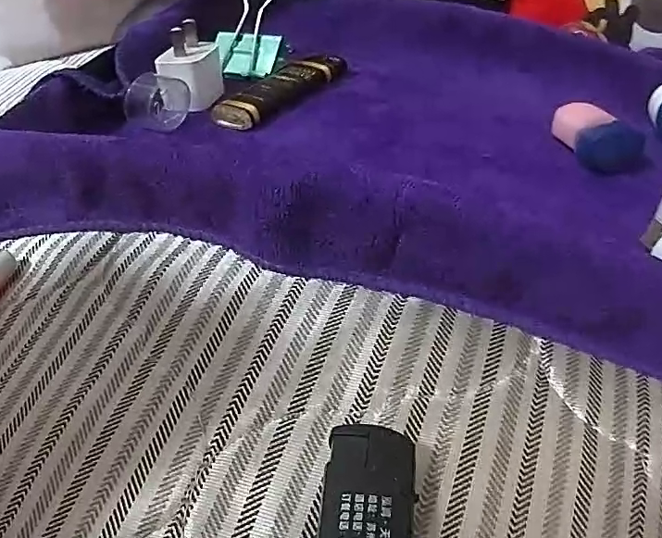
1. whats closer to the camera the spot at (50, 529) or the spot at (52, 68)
The spot at (50, 529).
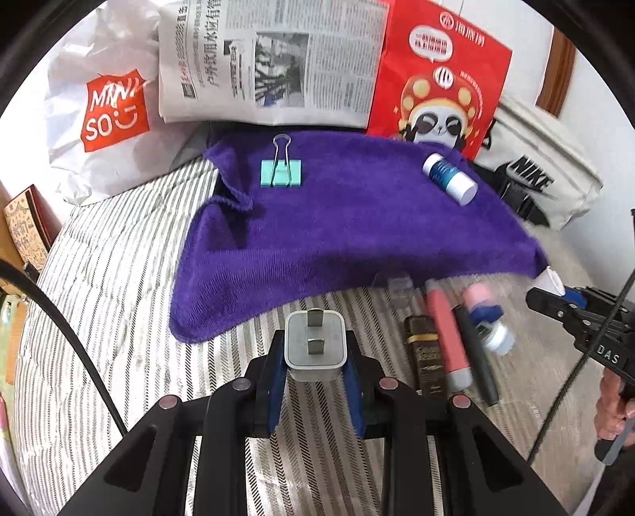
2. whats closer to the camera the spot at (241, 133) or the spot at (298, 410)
The spot at (298, 410).
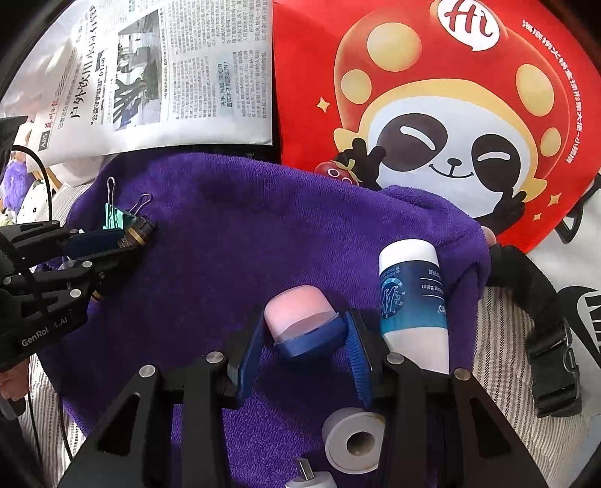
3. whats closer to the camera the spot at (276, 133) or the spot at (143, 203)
The spot at (276, 133).
